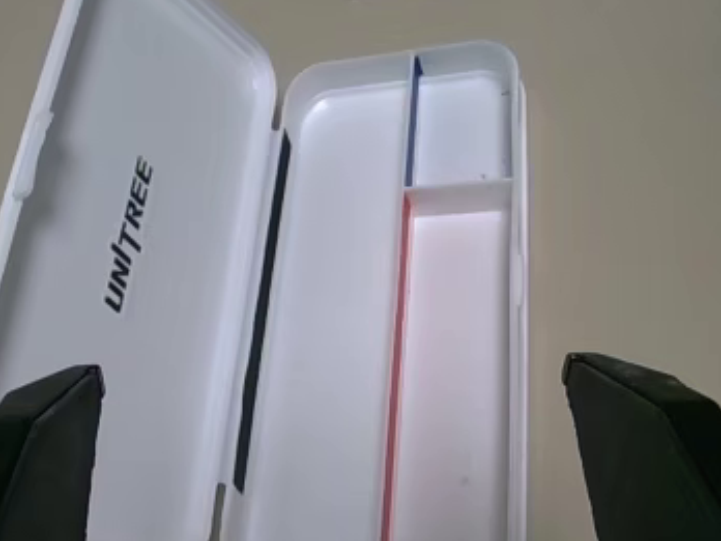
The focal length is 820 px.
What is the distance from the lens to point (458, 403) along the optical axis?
258mm

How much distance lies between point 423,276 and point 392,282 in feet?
0.035

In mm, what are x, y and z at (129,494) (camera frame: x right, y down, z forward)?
(-67, 65, 227)

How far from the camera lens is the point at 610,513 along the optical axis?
11.1cm

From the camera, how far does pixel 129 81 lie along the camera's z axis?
26.1cm

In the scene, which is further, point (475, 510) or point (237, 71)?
point (237, 71)

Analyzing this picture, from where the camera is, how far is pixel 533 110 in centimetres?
31.4

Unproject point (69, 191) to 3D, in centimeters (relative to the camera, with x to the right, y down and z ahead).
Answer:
(-8.4, -2.3, 23.0)

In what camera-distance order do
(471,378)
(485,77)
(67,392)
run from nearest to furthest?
(67,392), (471,378), (485,77)

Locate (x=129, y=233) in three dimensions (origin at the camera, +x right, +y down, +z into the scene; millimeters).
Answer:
(-72, -12, 249)

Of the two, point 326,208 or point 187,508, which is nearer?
point 187,508

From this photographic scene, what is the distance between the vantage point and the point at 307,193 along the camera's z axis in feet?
1.015

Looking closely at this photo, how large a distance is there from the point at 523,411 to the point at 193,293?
0.366 feet

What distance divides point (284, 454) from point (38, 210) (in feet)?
0.355

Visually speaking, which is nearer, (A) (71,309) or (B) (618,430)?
(B) (618,430)

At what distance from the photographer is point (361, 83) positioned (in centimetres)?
33.3

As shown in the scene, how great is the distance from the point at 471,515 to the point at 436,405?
37 millimetres

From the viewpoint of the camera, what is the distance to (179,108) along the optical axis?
0.914ft

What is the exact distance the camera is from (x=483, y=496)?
24.2cm

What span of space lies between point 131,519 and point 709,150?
22.3 centimetres

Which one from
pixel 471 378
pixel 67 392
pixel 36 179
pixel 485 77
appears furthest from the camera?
pixel 485 77

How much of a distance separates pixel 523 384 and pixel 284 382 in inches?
3.04

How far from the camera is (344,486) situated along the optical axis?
25.2cm
